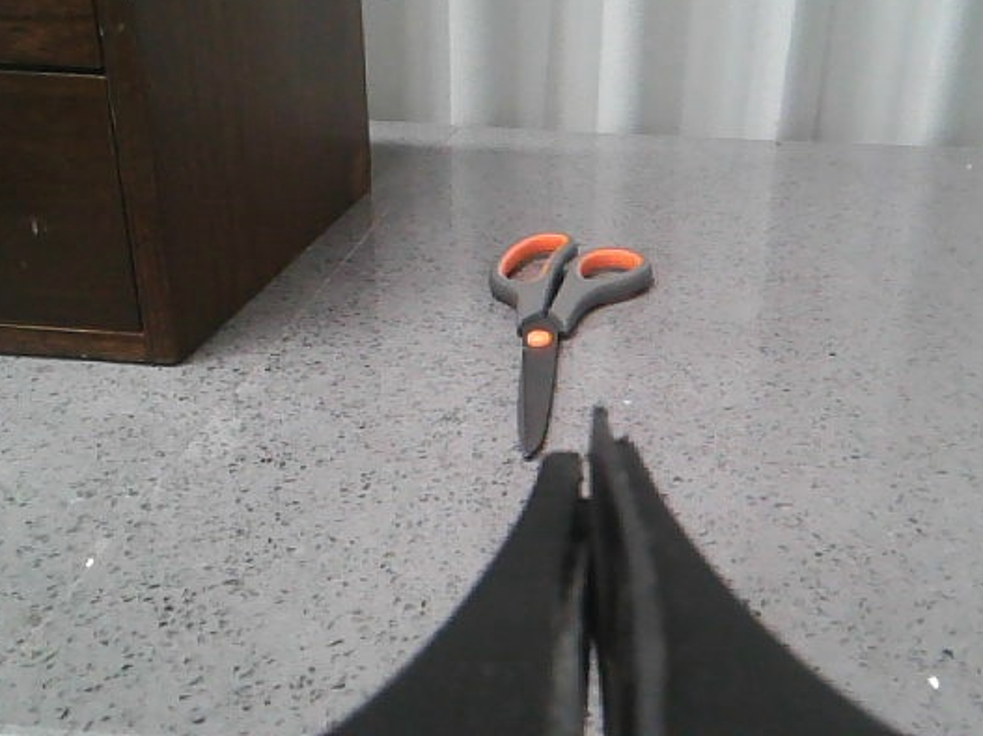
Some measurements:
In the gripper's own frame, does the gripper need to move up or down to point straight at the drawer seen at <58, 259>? down
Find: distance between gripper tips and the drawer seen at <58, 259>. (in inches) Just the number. 11.9
